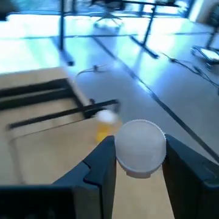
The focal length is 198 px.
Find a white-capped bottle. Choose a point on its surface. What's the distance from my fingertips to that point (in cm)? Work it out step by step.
Where the fingertips would meet: at (140, 143), depth ≈ 10.9 cm
White-capped bottle: at (140, 148), depth ≈ 9.5 cm
Forward = object depth - fingertip depth = 9.5 - 10.9 = -1.4 cm
Right of the fingertips ≈ -0.1 cm
Down from the fingertips ≈ 0.0 cm
Distance = sqrt(forward^2 + right^2 + down^2) = sqrt((-1.4)^2 + (-0.1)^2 + 0.0^2) = 1.4 cm
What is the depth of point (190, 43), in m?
3.856
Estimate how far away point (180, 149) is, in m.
0.085
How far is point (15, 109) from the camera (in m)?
0.555
